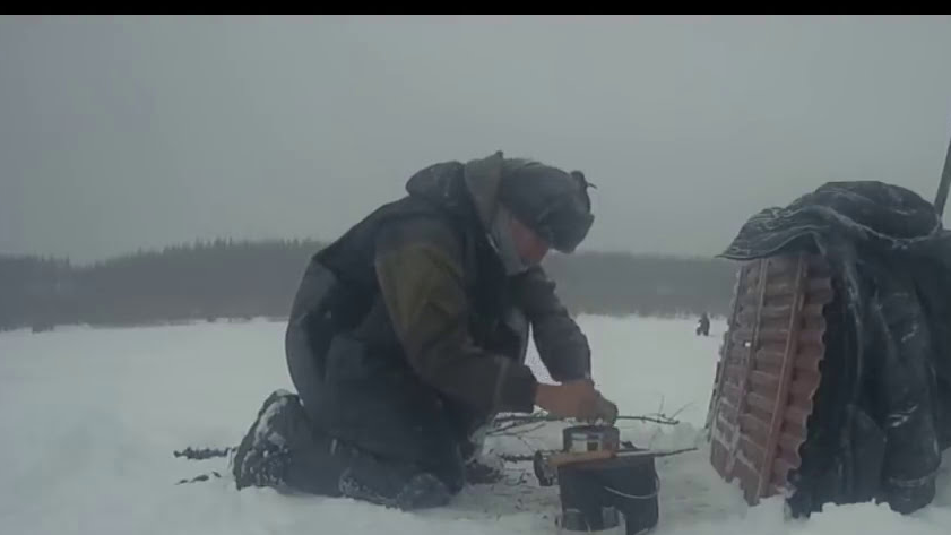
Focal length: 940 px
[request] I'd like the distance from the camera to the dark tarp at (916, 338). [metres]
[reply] approx. 2.751m
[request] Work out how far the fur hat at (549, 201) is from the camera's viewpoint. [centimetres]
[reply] approx. 257.4cm
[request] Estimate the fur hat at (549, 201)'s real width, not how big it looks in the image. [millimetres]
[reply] approx. 192mm
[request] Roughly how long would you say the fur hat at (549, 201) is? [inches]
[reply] approx. 11.7in
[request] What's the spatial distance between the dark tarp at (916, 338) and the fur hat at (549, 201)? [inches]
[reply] approx. 45.1in
